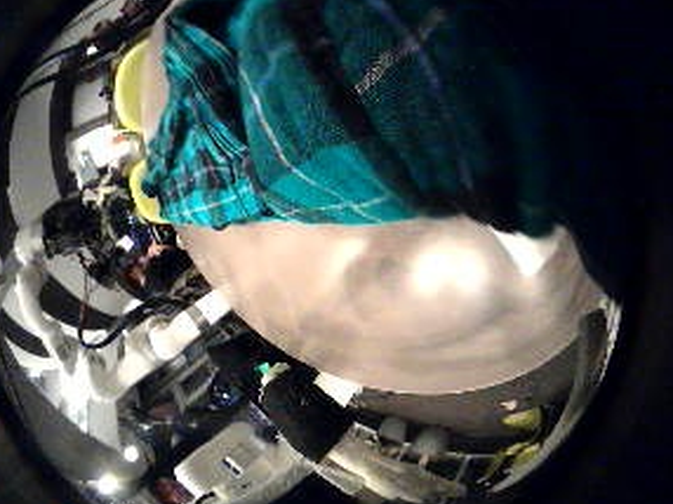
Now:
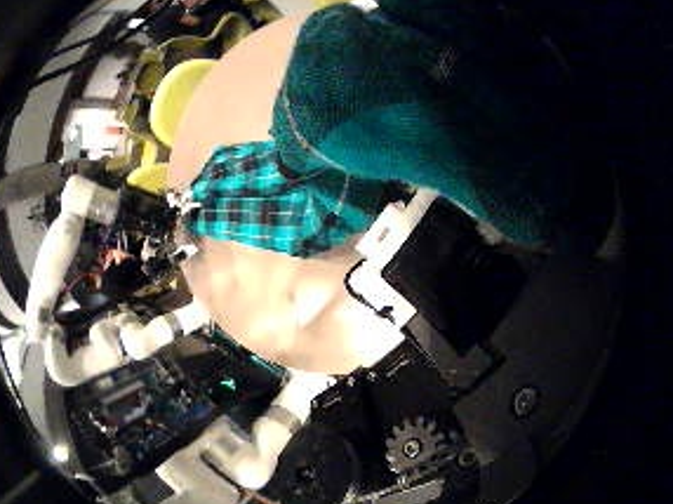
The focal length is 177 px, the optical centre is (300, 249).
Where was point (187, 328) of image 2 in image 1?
[211, 317]
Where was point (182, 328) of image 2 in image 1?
[206, 318]
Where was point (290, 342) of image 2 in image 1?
[304, 344]
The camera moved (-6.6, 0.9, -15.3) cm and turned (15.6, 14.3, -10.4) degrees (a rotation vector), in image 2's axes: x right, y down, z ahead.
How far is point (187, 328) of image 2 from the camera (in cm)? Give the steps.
In image 1: (211, 317)
Lens distortion: too large to triangulate
Depth ≈ 51.5 cm
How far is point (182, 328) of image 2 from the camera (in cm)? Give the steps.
In image 1: (206, 318)
Lens distortion: too large to triangulate
Depth ≈ 49.9 cm
